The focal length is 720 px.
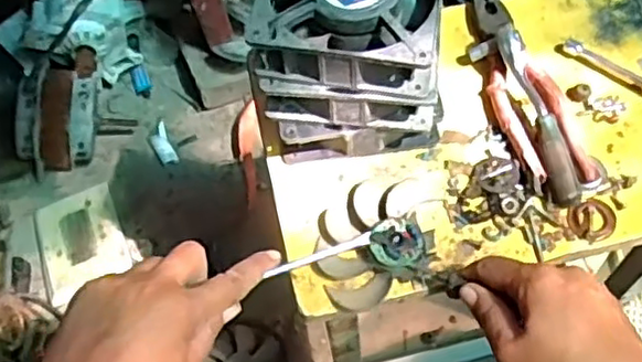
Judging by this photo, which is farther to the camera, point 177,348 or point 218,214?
point 218,214

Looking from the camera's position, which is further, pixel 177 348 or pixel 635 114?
pixel 635 114

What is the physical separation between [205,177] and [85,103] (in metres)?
0.19

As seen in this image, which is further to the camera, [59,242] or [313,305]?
[59,242]

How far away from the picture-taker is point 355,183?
0.53 meters

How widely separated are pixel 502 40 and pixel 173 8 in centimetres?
68.8

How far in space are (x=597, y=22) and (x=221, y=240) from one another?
0.58 m

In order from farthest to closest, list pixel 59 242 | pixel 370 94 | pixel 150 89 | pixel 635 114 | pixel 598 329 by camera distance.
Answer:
pixel 150 89
pixel 59 242
pixel 635 114
pixel 370 94
pixel 598 329

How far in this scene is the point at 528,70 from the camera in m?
0.55

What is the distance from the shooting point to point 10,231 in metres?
1.03

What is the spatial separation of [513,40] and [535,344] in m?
0.25

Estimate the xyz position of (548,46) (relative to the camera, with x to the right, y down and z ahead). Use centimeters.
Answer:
(18.7, -11.0, 57.7)

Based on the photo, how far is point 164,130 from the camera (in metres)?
1.08

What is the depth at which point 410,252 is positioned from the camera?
48.5cm

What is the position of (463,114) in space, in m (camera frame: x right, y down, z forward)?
(0.111, -0.052, 0.554)

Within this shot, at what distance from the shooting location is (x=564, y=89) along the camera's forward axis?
1.849 feet

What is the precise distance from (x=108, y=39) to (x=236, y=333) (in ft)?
1.51

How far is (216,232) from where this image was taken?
98.8 centimetres

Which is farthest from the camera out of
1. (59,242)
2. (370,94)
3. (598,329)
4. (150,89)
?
(150,89)

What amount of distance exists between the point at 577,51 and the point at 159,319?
382 millimetres

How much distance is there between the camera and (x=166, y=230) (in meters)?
1.00

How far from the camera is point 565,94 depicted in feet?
1.82

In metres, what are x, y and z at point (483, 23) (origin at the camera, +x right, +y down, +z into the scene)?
(0.133, -0.129, 0.580)
